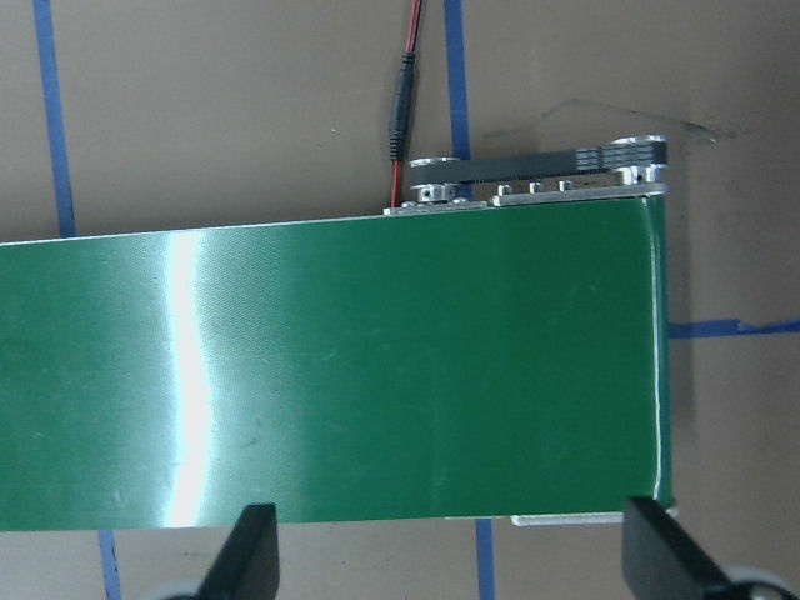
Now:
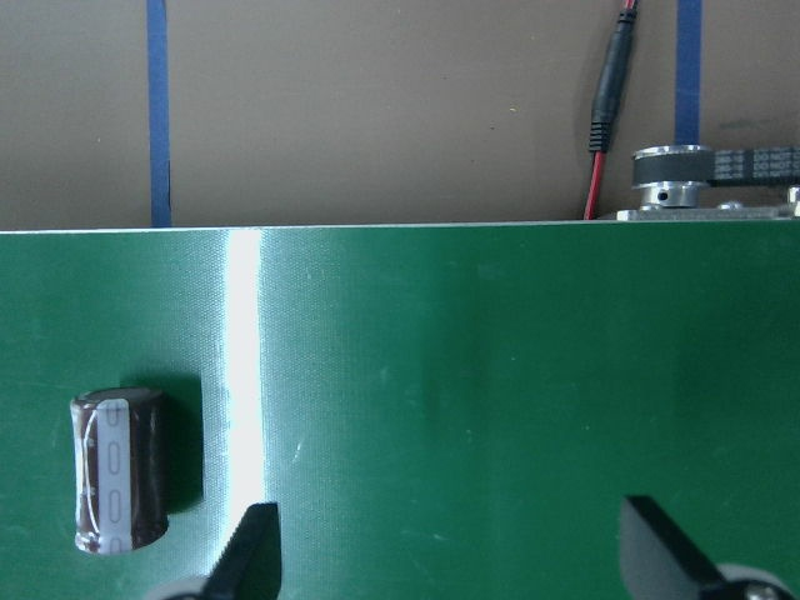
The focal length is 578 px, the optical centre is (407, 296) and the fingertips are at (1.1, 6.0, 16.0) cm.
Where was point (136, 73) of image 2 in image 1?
[36, 111]
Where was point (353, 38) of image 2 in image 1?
[207, 76]
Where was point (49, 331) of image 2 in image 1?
out of view
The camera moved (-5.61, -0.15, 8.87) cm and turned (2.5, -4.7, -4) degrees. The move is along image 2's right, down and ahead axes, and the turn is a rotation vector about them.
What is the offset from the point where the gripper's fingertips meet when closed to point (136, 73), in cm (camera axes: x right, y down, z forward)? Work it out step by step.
Match in image 1: (36, 111)
Lens distortion: small
Corrected for the turn = (36, 111) rotated by (-2.5, 4.7, 4) degrees = (116, 124)
Shift in y = 124 - 73 = 51 px
Pixels from centre = 124 - 296 = -172 px
Depth = (focal length · move down - pixels from centre · move ahead) / shift = (578 · (-0.15) - (-172) · 8.87) / 51 = (-86.7 - (-1525.64)) / 51 = 1438.94 / 51 = 28.2 cm
Right of the camera = (x - centre x) · depth / focal length = (136 - 407) · 28.2 / 578 = -13.2 cm
Down from the camera = (y - centre y) · depth / focal length = (73 - 296) · 28.2 / 578 = -10.9 cm
From the fingertips = (right, down, depth) - fingertips = (-13.2, -10.9, 28.2) - (1.1, 6.0, 16.0) = (-14.3, -16.9, 12.2) cm
Is that point where the fingertips would close? no
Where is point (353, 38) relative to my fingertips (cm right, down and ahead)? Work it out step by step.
Match in image 1: (207, 76)
Lens distortion: small
Corrected for the turn = (207, 76) rotated by (-2.5, 4.7, 4) degrees = (276, 98)
Shift in x = 276 - 353 = -77 px
Pixels from centre = 276 - 407 = -131 px
Depth = (focal length · move right - pixels from centre · move ahead) / shift = (578 · (-5.61) - (-131) · 8.87) / (-77) = (-3242.58 - (-1161.97)) / (-77) = -2080.61 / (-77) = 27.0 cm
Right of the camera = (x - centre x) · depth / focal length = (353 - 407) · 27.0 / 578 = -2.5 cm
Down from the camera = (y - centre y) · depth / focal length = (38 - 296) · 27.0 / 578 = -12.1 cm
From the fingertips = (right, down, depth) - fingertips = (-2.5, -12.1, 27.0) - (1.1, 6.0, 16.0) = (-3.6, -18.1, 11.0) cm
Is that point where the fingertips would close? no
